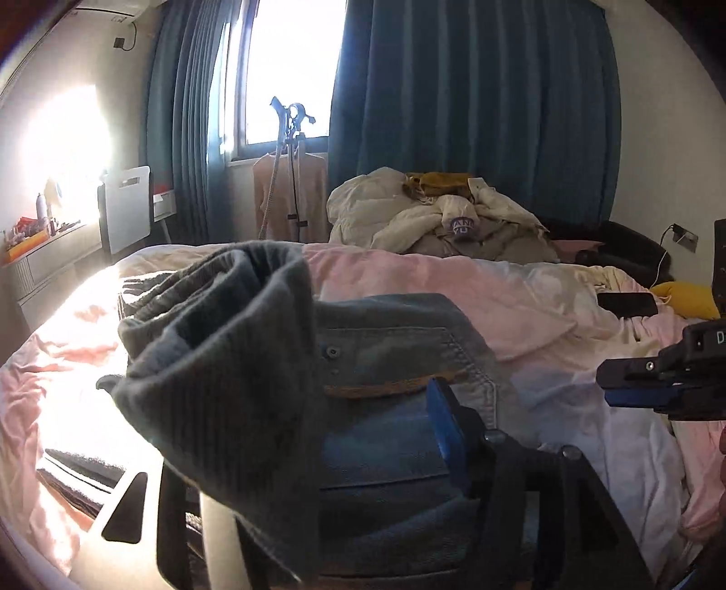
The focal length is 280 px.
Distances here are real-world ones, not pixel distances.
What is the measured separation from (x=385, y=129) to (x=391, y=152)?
0.409 feet

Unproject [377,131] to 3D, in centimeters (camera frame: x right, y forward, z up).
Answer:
(7.3, 116.7, 87.6)

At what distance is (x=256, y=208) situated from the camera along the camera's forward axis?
4.454ft

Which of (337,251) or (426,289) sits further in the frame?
(337,251)

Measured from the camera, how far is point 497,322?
13.69 inches

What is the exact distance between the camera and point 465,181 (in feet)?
3.222

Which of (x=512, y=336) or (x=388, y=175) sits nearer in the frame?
(x=512, y=336)

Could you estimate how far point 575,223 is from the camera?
126.6 centimetres

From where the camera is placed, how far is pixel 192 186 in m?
1.324

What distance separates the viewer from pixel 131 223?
86.6 centimetres

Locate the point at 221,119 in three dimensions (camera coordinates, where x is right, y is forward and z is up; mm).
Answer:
(-830, 1191, 1117)

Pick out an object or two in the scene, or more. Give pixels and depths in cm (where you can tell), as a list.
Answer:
- white desk [54, 253]
- yellow cushion [689, 299]
- black phone [628, 304]
- garment steamer stand [291, 159]: 111.0 cm
- folded-over denim leg [218, 386]

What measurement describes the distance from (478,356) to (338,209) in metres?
0.930

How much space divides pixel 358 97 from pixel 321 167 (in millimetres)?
423

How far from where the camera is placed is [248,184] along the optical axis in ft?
4.500

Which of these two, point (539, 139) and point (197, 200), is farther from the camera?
point (197, 200)

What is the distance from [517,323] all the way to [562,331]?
2.89 inches

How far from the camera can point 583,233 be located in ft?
3.966
